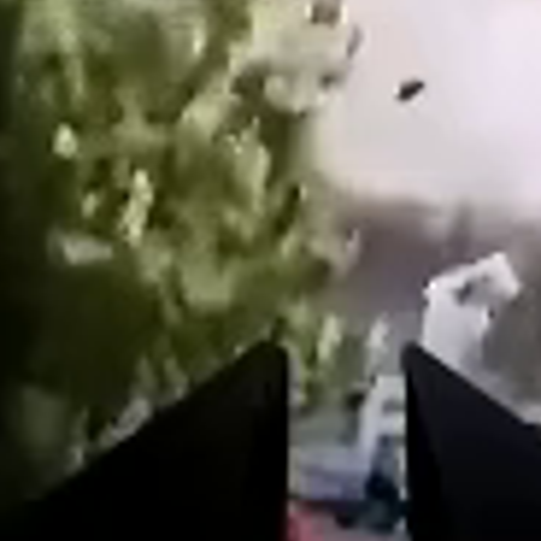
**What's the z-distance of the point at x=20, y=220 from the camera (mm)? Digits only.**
342

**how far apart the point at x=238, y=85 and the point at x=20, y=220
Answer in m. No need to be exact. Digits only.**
0.07

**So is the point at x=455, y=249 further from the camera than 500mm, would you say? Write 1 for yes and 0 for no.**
0

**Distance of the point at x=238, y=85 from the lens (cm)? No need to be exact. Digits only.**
33

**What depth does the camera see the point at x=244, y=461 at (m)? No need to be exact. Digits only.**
0.13

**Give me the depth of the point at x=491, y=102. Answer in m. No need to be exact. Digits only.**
0.33

